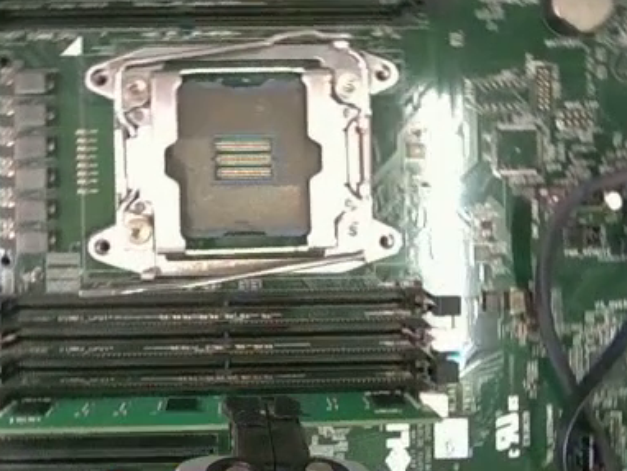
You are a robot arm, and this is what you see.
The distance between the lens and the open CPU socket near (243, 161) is 21.1cm.
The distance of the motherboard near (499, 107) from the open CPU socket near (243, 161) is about 8.9cm.
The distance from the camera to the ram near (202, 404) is 20.5cm.
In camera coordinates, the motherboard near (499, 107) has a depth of 22.4cm.
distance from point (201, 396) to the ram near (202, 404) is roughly 0.7cm
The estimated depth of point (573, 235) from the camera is 22.8cm.
